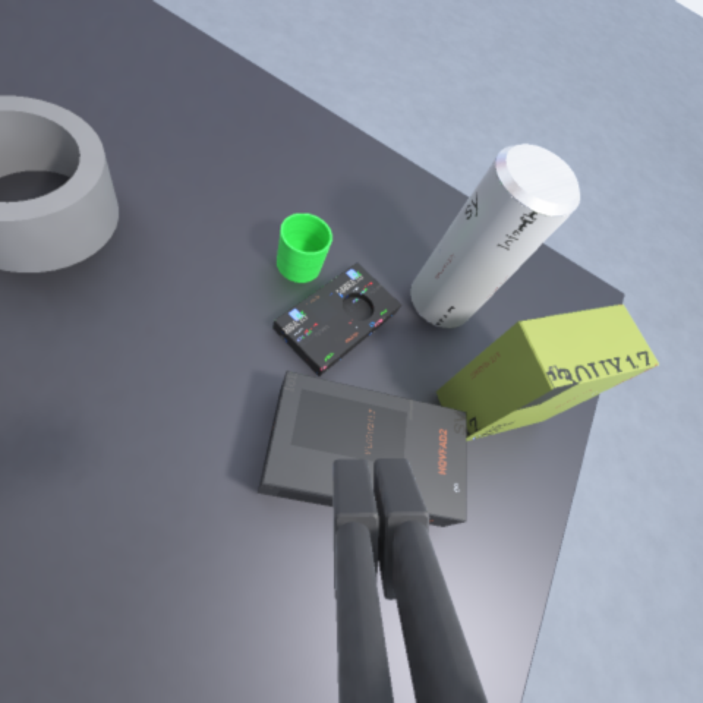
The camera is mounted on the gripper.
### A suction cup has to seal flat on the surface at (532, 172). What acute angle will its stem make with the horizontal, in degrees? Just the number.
90

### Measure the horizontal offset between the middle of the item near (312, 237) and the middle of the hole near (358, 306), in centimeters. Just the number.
5.9

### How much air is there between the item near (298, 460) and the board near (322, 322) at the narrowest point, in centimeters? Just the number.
1.5

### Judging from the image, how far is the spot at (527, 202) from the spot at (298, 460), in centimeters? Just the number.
18.6

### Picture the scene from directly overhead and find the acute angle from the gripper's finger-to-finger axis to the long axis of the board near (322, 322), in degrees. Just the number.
44

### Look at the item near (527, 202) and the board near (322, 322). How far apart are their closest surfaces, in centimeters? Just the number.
1.4

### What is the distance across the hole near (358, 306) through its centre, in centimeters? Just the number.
2.4

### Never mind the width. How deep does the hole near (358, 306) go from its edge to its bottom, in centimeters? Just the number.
0.6

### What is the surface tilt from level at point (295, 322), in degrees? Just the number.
0

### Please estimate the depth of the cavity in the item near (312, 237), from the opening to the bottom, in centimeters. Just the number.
2.7

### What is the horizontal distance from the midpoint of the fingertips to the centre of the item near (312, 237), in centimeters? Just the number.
19.8

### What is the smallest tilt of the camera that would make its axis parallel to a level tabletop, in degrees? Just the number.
59

